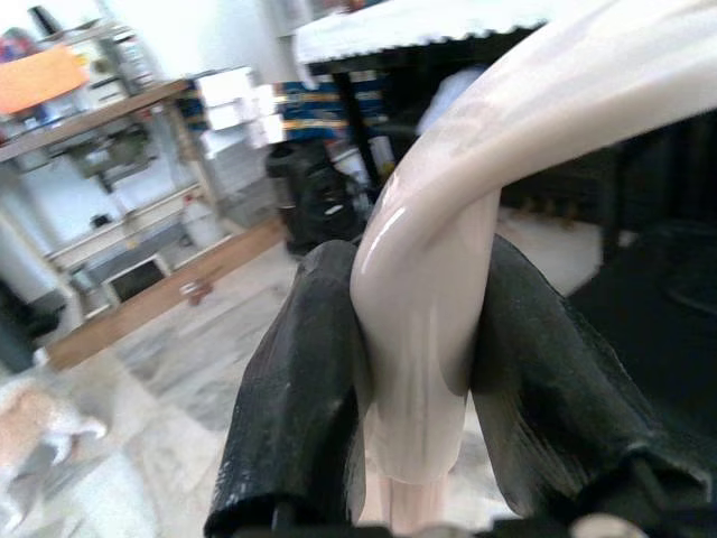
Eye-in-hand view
- I want to know how far the point at (98, 518) is from the camera.
- It's roughly 980 mm from the lens.
- How much further from the camera does the point at (421, 46) appear to be than the point at (677, 178)?
- The point at (421, 46) is 155 mm farther back.
- what is distance of the point at (503, 487) to the camera
- It's roughly 72 mm from the lens.
- How far from the camera would you say the point at (39, 495) is?
- Approximately 1080 mm.
- how far is it the point at (421, 46) to the point at (98, 518)
- Roughly 1306 mm in a straight line.
- If you measured from the camera, would the point at (482, 261) or the point at (130, 437) be closer?
- The point at (482, 261) is in front.
